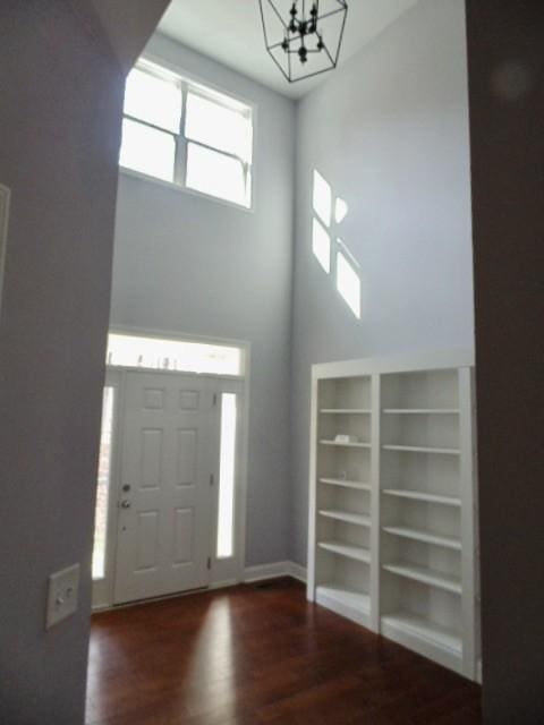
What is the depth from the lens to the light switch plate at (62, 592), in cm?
119.8
